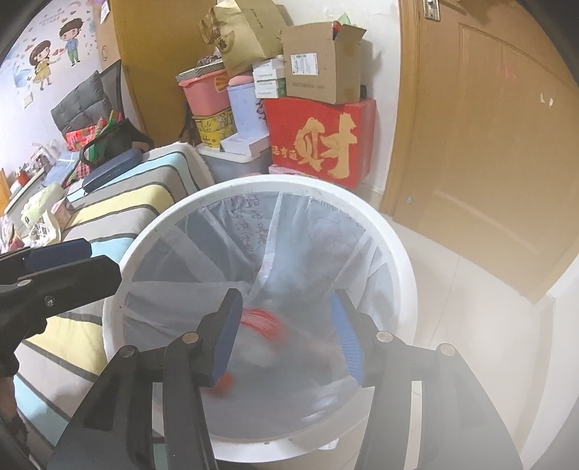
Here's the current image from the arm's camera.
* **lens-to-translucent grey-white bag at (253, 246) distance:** 0.285 meters
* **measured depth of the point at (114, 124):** 0.578 meters
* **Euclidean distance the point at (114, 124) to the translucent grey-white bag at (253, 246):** 0.808 meters
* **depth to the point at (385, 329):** 0.125 meters
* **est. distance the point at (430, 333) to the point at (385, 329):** 0.635 meters
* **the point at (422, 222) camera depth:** 0.766 meters
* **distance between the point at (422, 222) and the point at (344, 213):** 0.759 meters
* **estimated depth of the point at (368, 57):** 0.520 meters
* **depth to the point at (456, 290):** 0.629 meters
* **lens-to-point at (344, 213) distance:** 0.196 meters
